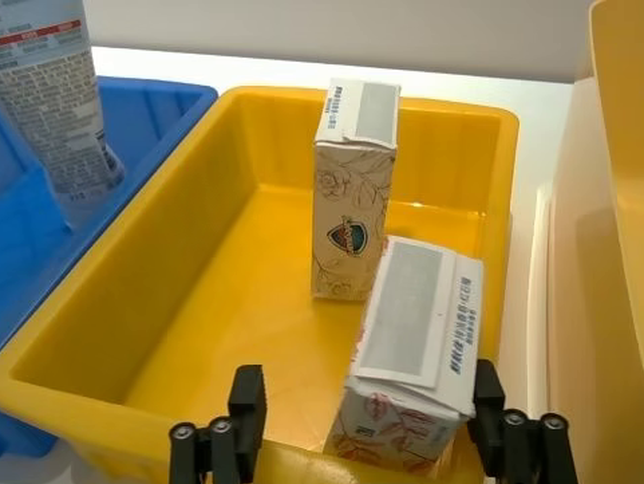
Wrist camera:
The estimated depth of the white red-patterned carton at (413, 351) from the camera is 147 mm.
A ruler laid along the cream carton at (352, 188) would read about 104 mm.
In reality, the cream carton at (352, 188) is 31 mm wide.
The small yellow plastic tray lies at roughly 222 mm from the camera.
